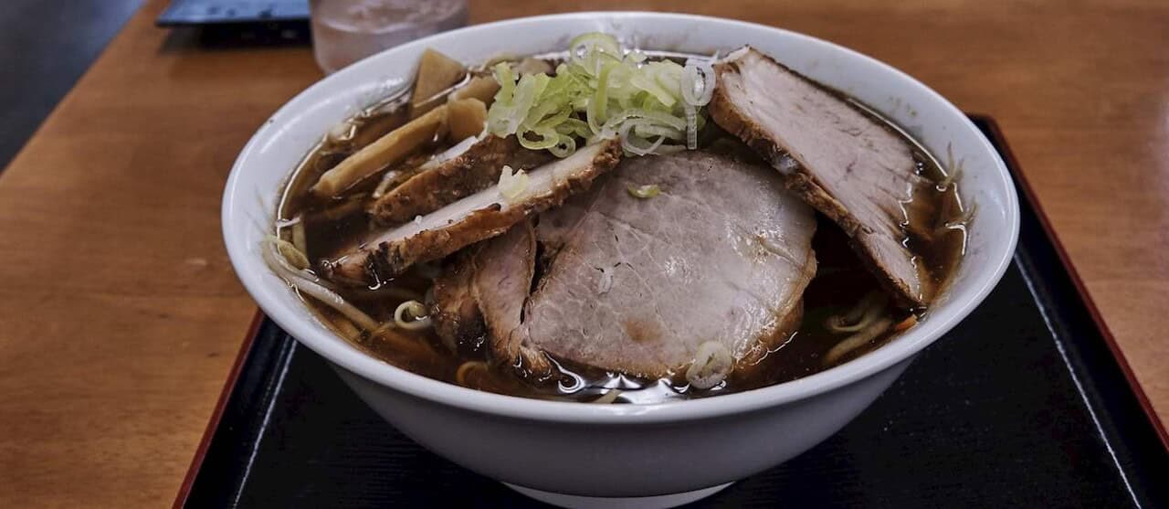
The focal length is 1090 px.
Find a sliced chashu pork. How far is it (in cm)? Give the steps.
Position in the image: (652, 270)
Opposite edges: (482, 309), (814, 229)
Size in the image = sqrt((814 - 482)^2 + (309 - 229)^2) = 342 px
True size ≈ 10.0 cm
Distance from the camera = focal length * true size / size in the image = 1090 * 10.0 / 342 = 31.9 cm
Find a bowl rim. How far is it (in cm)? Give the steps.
Position in the image: (577, 408)
Opposite edges: (245, 286), (998, 280)
Size in the image = sqrt((998 - 245)^2 + (286 - 280)^2) = 753 px
True size ≈ 18.3 cm
Distance from the camera = focal length * true size / size in the image = 1090 * 18.3 / 753 = 26.5 cm
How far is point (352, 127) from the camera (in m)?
0.405
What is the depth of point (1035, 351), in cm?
37.3
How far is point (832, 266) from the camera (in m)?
0.345
